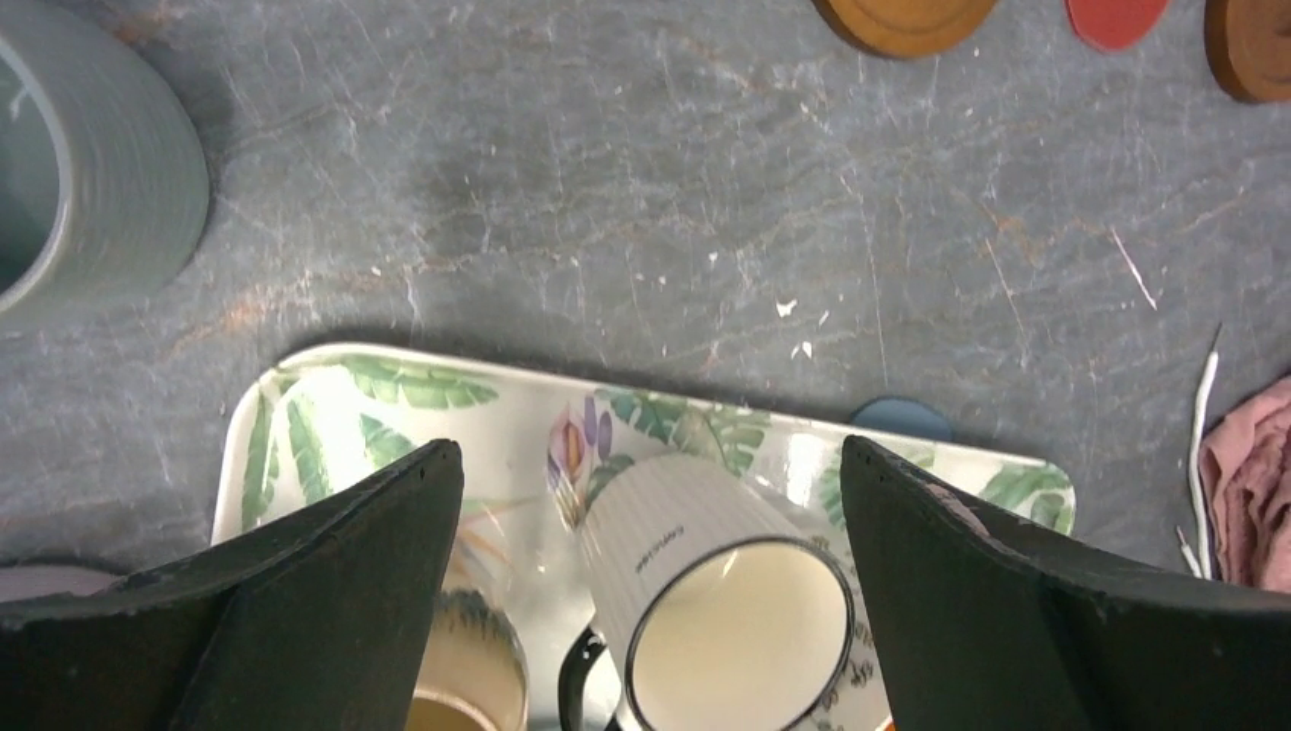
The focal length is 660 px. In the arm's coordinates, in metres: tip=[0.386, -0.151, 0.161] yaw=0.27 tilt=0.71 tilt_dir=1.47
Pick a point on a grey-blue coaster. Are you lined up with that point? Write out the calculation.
Grey-blue coaster: at (902, 419)
Where the gripper would land, going straight down: (547, 337)
Error right in the picture: about 0.191 m
Error up in the picture: about -0.056 m
Picture right, in the arm's axes = (cos(yaw), sin(yaw)) = (cos(0.27), sin(0.27)) = (0.964, 0.267)
Picture up, in the arm's axes = (-sin(yaw), cos(yaw)) = (-0.267, 0.964)
Move = error right * picture right + error up * picture up = 0.191 * (0.964, 0.267) + (-0.056) * (-0.267, 0.964) = (0.199, -0.003) m
Target = tip + move = (0.386, -0.151) + (0.199, -0.003) = (0.585, -0.154) m
Distance to move = sqrt(0.199^2 + (-0.003)^2) = 0.199 m
Lined up (within 0.02 m)? 0.199 >= 0.02, so no
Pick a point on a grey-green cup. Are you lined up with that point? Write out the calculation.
Grey-green cup: at (76, 168)
Where the gripper would land, going straight down: (547, 337)
Error right in the picture: about -0.124 m
Error up in the picture: about 0.063 m
Picture right, in the arm's axes = (cos(yaw), sin(yaw)) = (cos(0.27), sin(0.27)) = (0.964, 0.267)
Picture up, in the arm's axes = (-sin(yaw), cos(yaw)) = (-0.267, 0.964)
Move = error right * picture right + error up * picture up = -0.124 * (0.964, 0.267) + 0.063 * (-0.267, 0.964) = (-0.136, 0.028) m
Target = tip + move = (0.386, -0.151) + (-0.136, 0.028) = (0.250, -0.123) m
Distance to move = sqrt((-0.136)^2 + 0.028^2) = 0.139 m
Lined up (within 0.02 m)? 0.139 >= 0.02, so no
